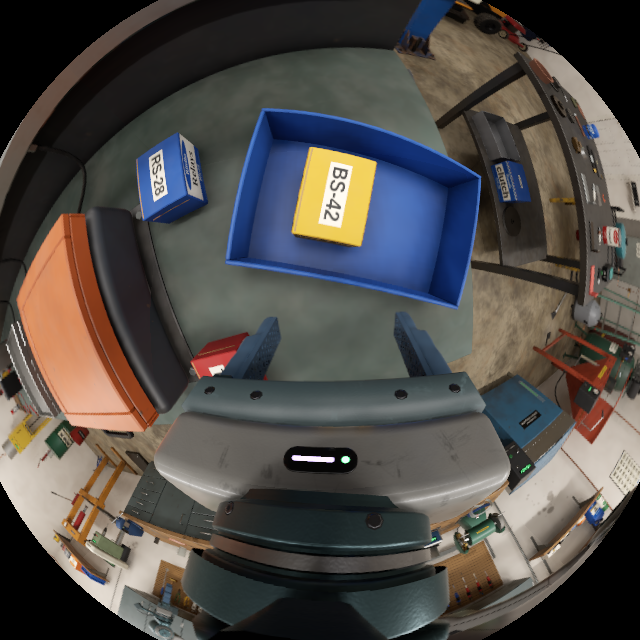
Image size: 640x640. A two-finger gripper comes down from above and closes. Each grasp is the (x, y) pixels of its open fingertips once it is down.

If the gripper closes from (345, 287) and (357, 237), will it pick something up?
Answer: Yes

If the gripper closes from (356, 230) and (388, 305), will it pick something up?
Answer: Yes

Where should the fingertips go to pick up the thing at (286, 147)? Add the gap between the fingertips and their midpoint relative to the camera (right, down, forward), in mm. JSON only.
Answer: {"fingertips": [[348, 291], [360, 234]], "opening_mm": 61, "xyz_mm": [35, -58, 211]}

